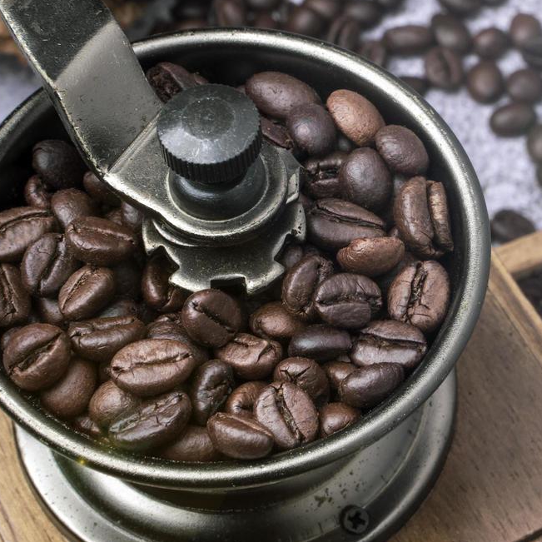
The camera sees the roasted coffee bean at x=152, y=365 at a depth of 26.7 centimetres.
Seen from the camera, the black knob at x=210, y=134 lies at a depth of 25.4 centimetres.
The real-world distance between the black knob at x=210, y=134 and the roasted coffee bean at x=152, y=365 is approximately 3.6 centimetres.
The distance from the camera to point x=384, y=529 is 30.0 centimetres.
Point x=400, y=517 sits 30.2 centimetres from the camera.
